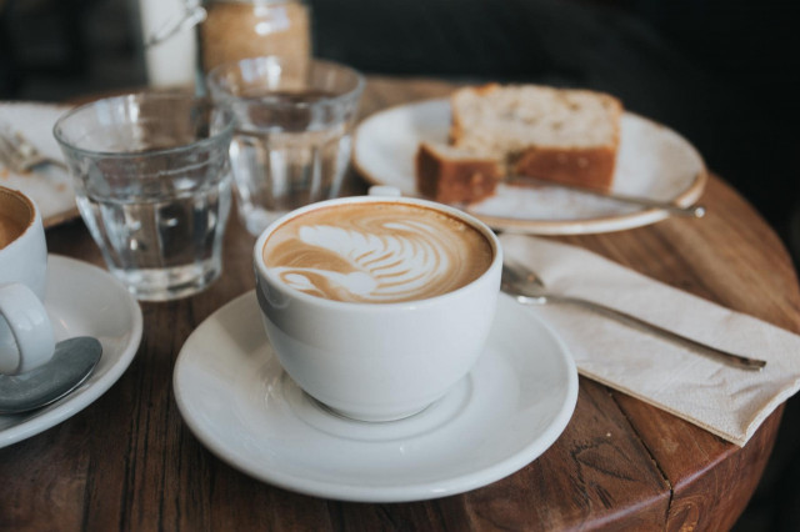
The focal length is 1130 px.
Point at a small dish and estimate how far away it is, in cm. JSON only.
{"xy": [364, 450], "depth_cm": 40.6}
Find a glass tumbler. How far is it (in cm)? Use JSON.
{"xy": [154, 187], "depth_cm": 50.9}
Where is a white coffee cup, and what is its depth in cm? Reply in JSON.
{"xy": [384, 331], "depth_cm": 39.6}
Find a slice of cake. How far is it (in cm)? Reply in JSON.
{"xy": [540, 130], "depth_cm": 72.0}
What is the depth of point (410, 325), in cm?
39.6
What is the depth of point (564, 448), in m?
0.427
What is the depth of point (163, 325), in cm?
49.1
